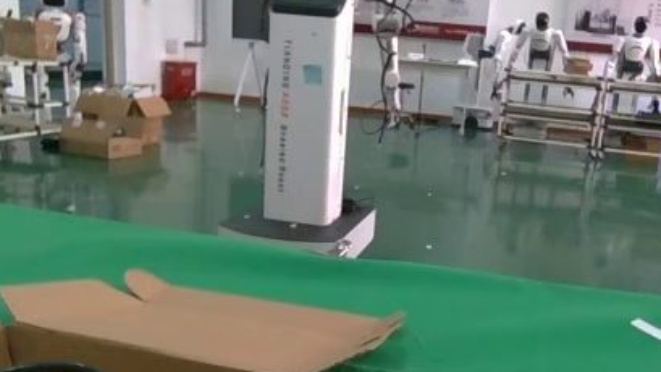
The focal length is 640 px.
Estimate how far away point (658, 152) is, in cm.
585.6
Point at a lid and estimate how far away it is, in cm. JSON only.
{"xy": [241, 332], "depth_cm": 57.6}
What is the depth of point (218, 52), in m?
7.084
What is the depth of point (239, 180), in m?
4.366
